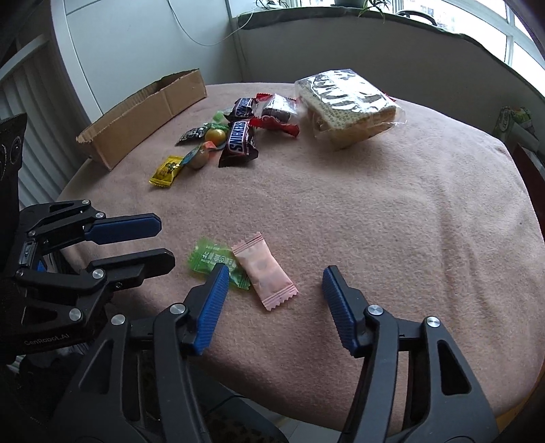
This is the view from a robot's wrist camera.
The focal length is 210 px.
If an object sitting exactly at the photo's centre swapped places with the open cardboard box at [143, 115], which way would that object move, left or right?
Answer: left
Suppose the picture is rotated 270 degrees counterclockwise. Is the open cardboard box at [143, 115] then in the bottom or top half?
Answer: top
